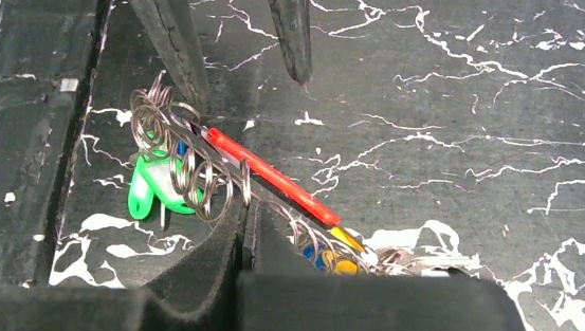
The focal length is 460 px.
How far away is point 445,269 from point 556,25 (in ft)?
0.600

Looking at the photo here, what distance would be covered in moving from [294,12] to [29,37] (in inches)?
9.44

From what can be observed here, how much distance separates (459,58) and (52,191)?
0.843 feet

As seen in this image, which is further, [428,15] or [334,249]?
[428,15]

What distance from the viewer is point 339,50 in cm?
28.9

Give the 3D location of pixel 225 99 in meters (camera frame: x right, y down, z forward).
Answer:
(-0.040, -0.039, 0.273)

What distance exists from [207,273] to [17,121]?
0.236m

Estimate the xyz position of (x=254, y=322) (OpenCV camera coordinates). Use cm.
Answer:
(-0.4, 1.5, 4.3)

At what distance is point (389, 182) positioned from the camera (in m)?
0.262

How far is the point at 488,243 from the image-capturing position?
253mm

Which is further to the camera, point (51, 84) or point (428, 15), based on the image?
point (428, 15)

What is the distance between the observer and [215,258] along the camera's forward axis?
0.304ft

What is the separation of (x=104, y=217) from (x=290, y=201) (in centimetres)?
10.2

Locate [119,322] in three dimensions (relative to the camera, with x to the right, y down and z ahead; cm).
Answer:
(-1.4, 1.2, 3.6)

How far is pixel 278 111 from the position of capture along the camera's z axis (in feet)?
0.893

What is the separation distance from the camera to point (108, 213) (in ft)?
0.806

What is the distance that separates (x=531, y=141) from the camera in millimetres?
276

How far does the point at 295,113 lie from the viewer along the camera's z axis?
273mm

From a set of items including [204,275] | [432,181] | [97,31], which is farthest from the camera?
[97,31]

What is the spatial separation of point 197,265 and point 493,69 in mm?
260

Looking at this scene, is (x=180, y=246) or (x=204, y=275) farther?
(x=180, y=246)

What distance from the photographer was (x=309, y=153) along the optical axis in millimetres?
264

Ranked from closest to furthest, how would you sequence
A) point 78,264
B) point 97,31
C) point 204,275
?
point 204,275, point 78,264, point 97,31
